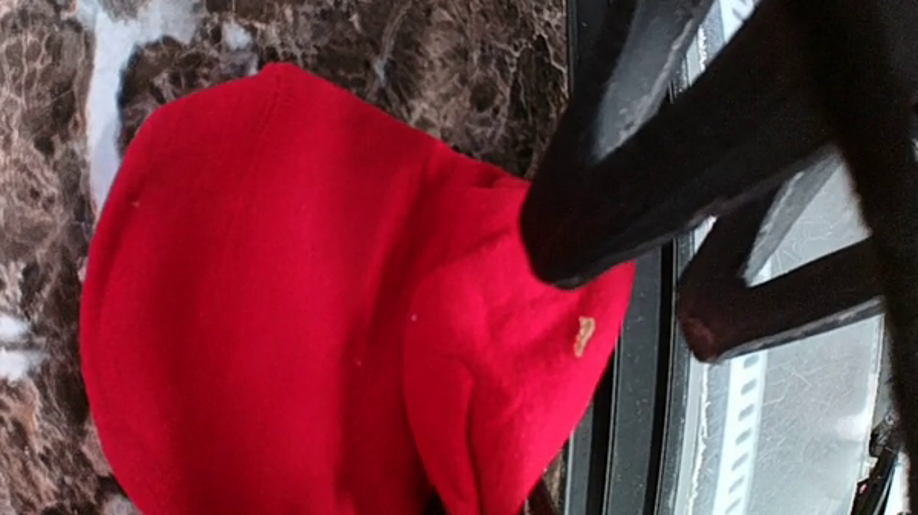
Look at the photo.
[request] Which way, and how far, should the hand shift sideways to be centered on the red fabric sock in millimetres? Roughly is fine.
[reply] left: 26
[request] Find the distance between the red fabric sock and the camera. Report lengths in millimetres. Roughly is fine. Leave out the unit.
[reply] 80
